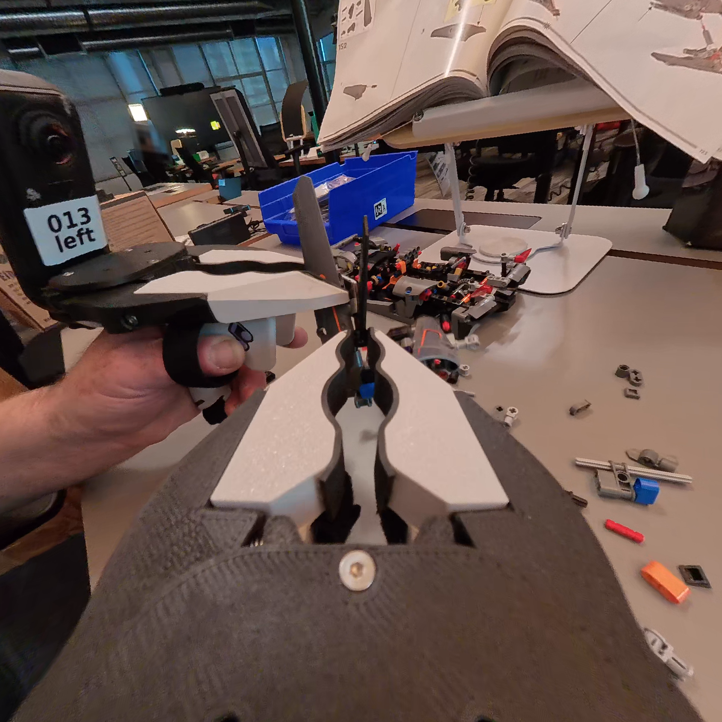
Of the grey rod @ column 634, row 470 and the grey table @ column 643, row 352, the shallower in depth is the grey rod.
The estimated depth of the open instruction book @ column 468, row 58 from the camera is 28.9 cm.
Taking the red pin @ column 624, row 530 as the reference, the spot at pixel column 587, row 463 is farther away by 3.0 cm.
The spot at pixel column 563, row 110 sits 27.7 cm from the camera.
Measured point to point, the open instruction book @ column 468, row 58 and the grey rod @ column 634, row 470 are 37.6 cm apart.
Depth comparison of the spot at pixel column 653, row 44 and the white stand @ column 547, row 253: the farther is the white stand @ column 547, row 253.
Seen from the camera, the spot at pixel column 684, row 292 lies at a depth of 29.9 cm.
